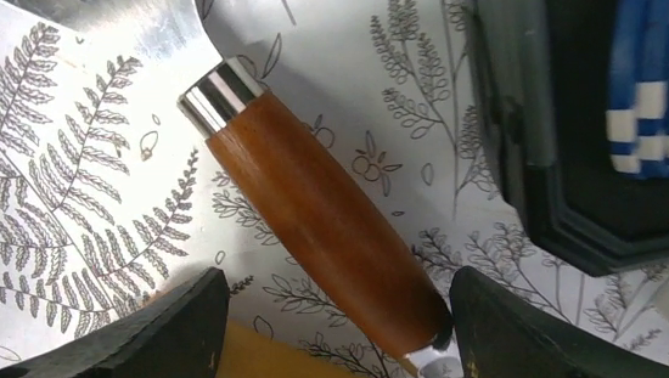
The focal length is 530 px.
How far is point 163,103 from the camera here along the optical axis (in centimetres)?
14.2

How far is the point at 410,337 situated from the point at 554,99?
75 mm

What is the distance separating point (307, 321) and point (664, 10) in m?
0.129

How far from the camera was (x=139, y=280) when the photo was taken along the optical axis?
0.541 feet

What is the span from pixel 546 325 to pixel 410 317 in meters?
0.044

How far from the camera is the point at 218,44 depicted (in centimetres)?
13.5

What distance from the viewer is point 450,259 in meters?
0.158

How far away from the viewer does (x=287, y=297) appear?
16.6cm

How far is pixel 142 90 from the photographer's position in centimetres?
14.0

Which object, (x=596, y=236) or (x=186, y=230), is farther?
(x=186, y=230)

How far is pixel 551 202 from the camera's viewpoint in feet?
0.300

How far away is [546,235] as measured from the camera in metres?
0.096

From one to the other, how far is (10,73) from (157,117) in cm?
3.9

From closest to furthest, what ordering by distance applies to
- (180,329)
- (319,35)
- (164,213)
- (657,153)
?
(657,153) → (180,329) → (319,35) → (164,213)

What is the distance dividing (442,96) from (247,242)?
2.77 inches

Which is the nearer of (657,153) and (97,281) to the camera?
(657,153)

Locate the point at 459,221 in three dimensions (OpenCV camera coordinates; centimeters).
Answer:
(3.6, 1.0, 15.3)

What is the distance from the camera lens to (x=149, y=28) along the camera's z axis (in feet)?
0.440

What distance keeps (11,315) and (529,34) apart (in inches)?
6.98

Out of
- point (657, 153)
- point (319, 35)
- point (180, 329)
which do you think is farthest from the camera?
point (319, 35)

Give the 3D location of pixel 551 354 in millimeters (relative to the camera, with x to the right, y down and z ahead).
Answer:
(34, 26, 82)

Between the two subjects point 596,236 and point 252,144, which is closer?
point 596,236

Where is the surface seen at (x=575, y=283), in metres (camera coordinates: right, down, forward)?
(0.075, 0.030, 0.161)
